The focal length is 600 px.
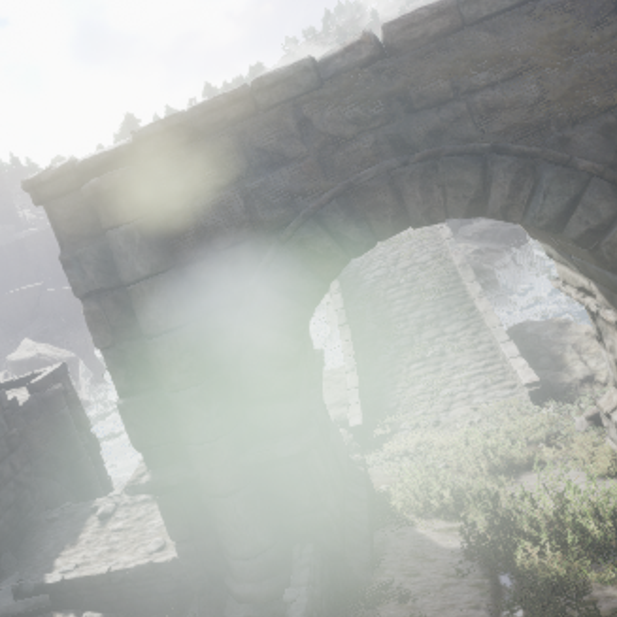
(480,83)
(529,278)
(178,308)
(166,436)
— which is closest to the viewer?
(480,83)

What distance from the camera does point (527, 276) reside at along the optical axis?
2833cm

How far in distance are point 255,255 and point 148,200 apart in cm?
133

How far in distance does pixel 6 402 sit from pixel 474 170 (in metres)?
8.27

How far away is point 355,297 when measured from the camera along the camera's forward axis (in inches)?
797

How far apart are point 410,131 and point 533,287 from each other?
2234cm

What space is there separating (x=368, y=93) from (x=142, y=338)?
3.63m

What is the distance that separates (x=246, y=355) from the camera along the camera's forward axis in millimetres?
6774

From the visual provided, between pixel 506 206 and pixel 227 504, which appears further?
pixel 227 504

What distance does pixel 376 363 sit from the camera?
17832 millimetres

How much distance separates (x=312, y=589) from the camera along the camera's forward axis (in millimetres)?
6280

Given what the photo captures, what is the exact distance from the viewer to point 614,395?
9.23m

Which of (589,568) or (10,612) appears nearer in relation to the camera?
(589,568)

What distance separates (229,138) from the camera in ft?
20.4

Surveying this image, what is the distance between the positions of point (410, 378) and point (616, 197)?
11.0 m

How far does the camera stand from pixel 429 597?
6.77 meters

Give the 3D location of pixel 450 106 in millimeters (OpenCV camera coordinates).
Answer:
(1351, -1996, 6064)

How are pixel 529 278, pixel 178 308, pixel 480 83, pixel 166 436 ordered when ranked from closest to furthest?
pixel 480 83
pixel 178 308
pixel 166 436
pixel 529 278

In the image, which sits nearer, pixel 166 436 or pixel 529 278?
pixel 166 436

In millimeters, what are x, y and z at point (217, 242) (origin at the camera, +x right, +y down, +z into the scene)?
(-999, -732, 6502)

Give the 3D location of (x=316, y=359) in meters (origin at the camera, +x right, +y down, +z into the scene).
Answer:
(0.06, 0.71, 9.20)

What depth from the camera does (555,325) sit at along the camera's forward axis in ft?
55.8

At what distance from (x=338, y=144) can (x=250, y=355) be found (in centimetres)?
247
